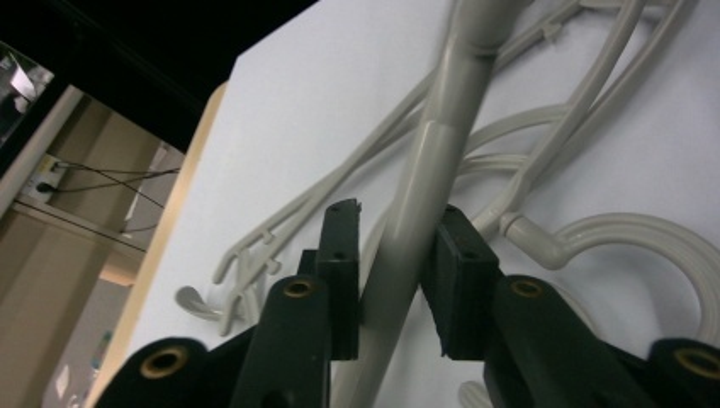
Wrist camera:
Q1. I want to know how far the point at (438,300) is from the camera. Measure in centimeters. Number only.
A1. 8.5

Q2. Say which is nearer to the lens: the point at (135,186) or the point at (569,174).
A2. point at (569,174)

Q3. Quick one: depth of the point at (455,92)? Measure in centimeters. Number only.
A3. 8.2

Q4. What depth would a depth sensor at the camera report for the point at (301,284)? Measure in centimeters. Number only.
A4. 7.3

Q5. Let me know the depth of the point at (420,50). Measure in centimeters. Number only.
A5. 30.1

Q6. Please compute the straight-line distance between the point at (301,284) and the point at (420,50). Measure in centimeters. Number only.
A6. 27.5

